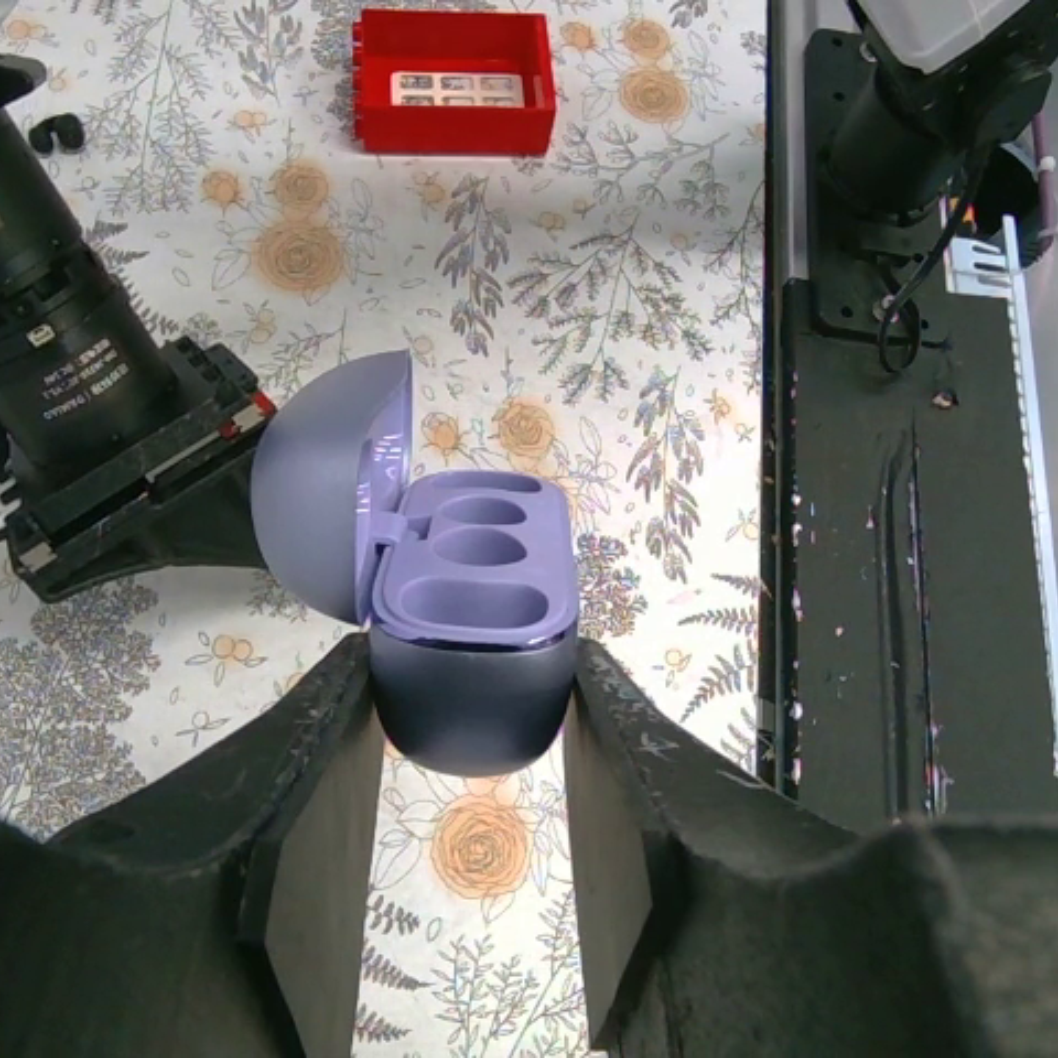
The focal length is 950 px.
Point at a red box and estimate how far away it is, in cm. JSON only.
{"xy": [510, 126], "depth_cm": 48.0}
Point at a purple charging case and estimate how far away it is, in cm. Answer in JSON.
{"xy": [430, 560], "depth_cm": 12.6}
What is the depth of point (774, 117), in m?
0.529
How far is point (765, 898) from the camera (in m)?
0.047
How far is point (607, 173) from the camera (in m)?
0.501
